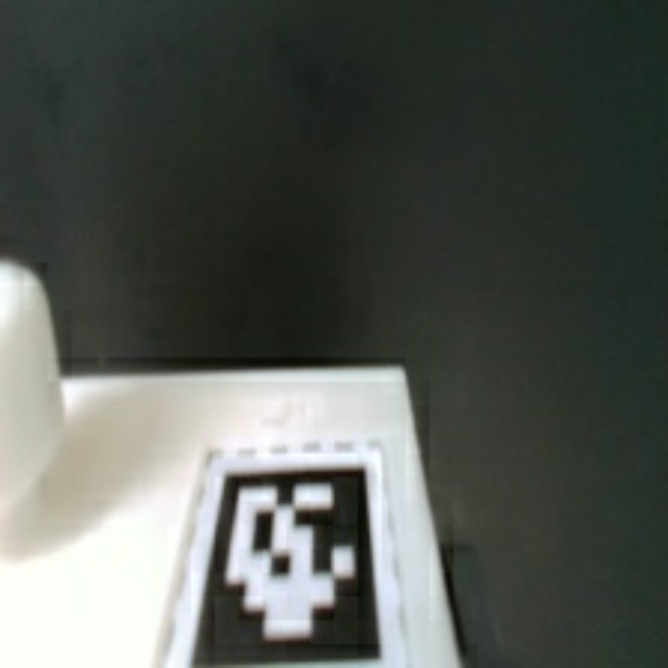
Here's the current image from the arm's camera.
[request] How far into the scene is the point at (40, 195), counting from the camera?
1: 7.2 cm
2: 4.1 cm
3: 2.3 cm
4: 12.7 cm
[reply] 4
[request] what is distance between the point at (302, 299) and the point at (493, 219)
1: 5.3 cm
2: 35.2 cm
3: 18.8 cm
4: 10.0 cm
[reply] 1
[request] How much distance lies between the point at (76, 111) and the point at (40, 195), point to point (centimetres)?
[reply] 1.7 cm.
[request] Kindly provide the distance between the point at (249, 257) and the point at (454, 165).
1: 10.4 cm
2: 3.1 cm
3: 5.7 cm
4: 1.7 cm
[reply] 3
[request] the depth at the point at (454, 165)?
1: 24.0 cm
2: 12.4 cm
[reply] 2
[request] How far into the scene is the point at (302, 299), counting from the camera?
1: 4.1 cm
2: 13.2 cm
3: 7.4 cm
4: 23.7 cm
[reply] 2
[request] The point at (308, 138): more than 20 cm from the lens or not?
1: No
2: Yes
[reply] 1
